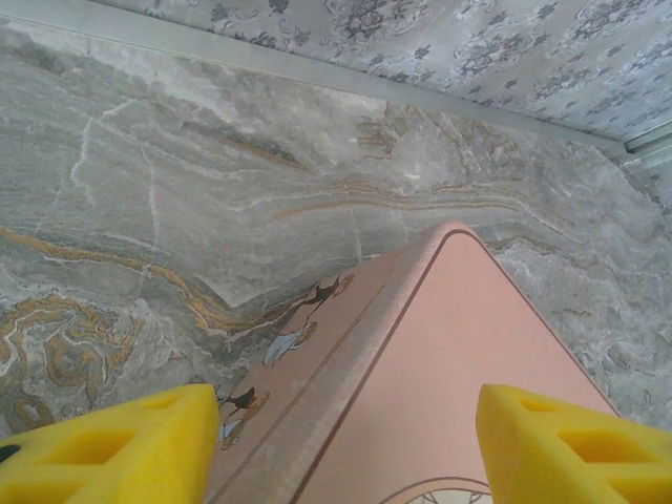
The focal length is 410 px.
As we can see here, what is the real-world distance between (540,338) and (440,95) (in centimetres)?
26.0

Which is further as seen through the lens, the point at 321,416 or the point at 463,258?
the point at 463,258

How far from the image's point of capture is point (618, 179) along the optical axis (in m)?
0.495

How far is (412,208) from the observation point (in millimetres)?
265

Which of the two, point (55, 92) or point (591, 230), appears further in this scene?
point (591, 230)

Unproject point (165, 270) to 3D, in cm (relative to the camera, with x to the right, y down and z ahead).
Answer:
(-7.2, 0.7, 16.8)

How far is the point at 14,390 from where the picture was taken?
5.18 inches

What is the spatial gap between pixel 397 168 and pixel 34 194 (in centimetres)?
19.3

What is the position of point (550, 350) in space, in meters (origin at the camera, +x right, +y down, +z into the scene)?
(0.079, 0.037, 0.155)

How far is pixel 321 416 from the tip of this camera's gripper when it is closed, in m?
0.009

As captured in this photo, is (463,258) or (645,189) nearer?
(463,258)

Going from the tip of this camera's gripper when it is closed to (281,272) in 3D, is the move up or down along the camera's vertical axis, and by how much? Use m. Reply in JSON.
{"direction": "up", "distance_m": 0.025}

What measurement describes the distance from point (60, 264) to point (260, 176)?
0.095 meters

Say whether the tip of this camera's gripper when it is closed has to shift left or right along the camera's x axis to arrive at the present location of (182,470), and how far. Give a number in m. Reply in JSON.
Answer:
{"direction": "left", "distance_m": 0.031}

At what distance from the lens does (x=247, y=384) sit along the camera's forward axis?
16.4 centimetres

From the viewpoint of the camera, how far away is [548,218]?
36.5 centimetres

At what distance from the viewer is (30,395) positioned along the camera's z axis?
13.3 centimetres

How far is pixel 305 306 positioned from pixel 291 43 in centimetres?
17.1

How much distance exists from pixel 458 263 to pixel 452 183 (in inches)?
6.79

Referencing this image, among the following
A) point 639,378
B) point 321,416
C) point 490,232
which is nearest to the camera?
point 321,416

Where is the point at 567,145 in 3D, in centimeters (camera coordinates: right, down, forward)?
(24.0, -11.4, 43.3)

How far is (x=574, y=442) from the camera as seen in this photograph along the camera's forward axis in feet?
0.227

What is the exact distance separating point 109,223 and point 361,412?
0.407 ft

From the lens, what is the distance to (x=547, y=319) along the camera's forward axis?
319 mm

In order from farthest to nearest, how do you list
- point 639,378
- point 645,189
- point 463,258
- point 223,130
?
point 645,189 > point 639,378 > point 223,130 > point 463,258

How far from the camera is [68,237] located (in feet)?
0.498

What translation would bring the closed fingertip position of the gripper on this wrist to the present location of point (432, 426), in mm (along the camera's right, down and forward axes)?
(24, 13, 20)
